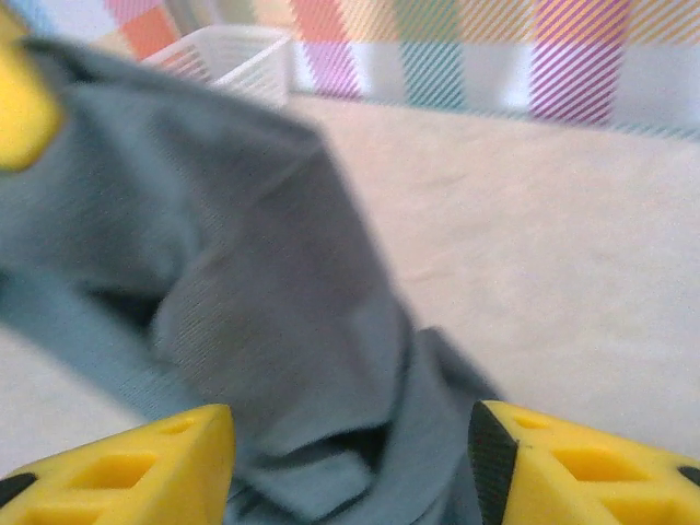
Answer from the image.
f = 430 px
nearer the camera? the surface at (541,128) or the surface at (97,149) It's the surface at (97,149).
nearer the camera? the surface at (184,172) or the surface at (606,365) It's the surface at (184,172).
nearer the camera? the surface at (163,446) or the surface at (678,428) It's the surface at (163,446).
